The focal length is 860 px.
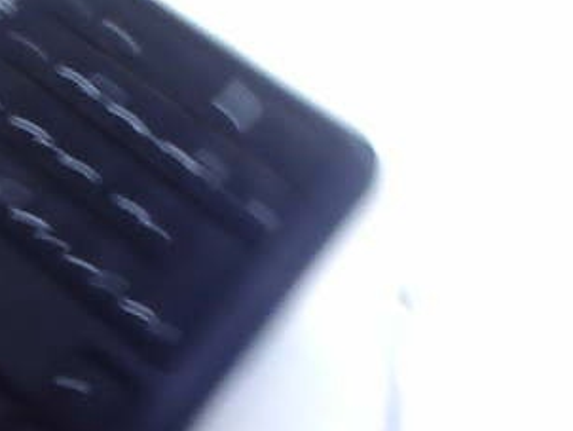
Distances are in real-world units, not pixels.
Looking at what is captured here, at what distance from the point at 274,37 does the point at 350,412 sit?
0.108 m

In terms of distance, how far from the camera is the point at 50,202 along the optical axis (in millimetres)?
214

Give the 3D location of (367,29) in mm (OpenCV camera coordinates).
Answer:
(24, -55, 253)

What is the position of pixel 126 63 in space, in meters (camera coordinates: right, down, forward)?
(-0.044, -0.041, 0.230)

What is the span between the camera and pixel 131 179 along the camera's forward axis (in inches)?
8.51

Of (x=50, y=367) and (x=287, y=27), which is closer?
(x=50, y=367)

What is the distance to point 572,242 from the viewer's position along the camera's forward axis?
0.232 meters

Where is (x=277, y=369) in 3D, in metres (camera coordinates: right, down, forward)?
(-0.002, 0.038, 0.218)

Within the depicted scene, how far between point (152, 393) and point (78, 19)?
0.106 m

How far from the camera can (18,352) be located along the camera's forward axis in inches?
7.92

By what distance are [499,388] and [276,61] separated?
0.347 ft

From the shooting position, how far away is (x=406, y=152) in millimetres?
240

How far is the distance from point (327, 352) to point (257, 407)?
0.022 meters

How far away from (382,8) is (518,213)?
72mm

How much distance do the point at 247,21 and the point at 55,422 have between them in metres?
0.126

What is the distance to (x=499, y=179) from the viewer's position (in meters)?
0.237

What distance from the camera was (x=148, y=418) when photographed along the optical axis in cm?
20.0

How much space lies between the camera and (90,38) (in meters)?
0.233

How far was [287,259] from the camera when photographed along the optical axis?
0.213 m

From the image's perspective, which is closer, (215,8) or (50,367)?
(50,367)

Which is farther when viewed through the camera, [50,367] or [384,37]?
[384,37]
